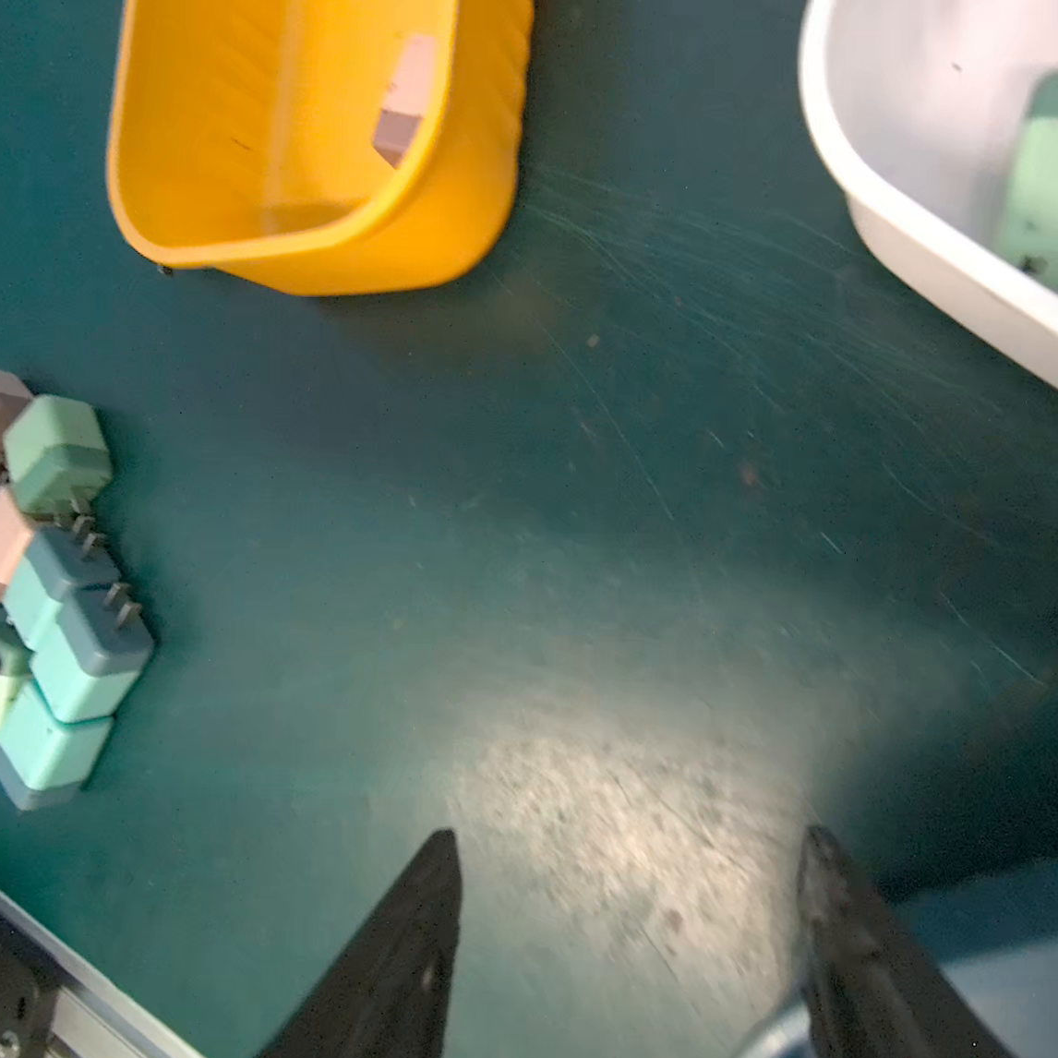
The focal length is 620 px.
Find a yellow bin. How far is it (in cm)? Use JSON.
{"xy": [255, 186], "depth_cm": 29.7}
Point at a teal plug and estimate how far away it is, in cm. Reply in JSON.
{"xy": [89, 659], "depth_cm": 29.3}
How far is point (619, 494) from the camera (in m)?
0.23
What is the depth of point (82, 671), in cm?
29.3
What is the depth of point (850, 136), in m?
0.15
